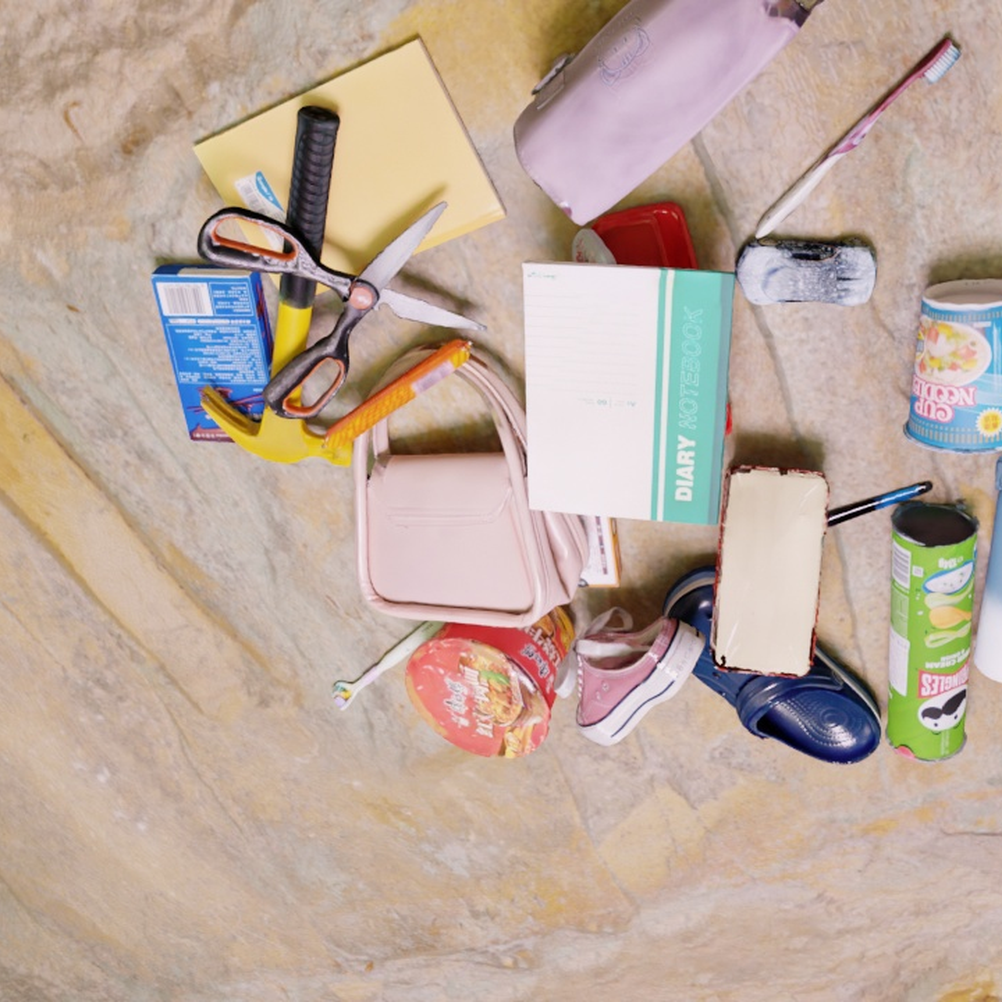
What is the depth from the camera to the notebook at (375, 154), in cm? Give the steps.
Edge pixels: (223, 201), (449, 94)
Real span across the line of sight ≈ 19.2 cm
Apparent span = √((449 - 223)² + (201 - 94)²) = 250 px
Focal length ≈ 1280 px
Depth = focal length · real span / apparent span = 1280 · 19.2 / 250 = 98.3 cm
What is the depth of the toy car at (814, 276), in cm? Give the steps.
Edge pixels: (735, 270), (876, 272)
Real span across the line of sight ≈ 10.5 cm
Apparent span = √((876 - 735)² + (272 - 270)²) = 141 px
Depth = focal length · real span / apparent span = 1280 · 10.5 / 141 = 95.3 cm
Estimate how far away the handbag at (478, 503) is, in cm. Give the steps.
Edge pixels: (472, 357), (472, 624)
Real span across the line of sight ≈ 22.4 cm
Apparent span = 624 - 357 = 267 px
Depth = focal length · real span / apparent span = 1280 · 22.4 / 267 = 107.4 cm
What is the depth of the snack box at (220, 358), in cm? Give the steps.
Edge pixels: (195, 265), (229, 441)
Real span across the line of sight ≈ 15.1 cm
Apparent span = √((229 - 195)² + (441 - 265)²) = 179 px
Depth = focal length · real span / apparent span = 1280 · 15.1 / 179 = 108.0 cm
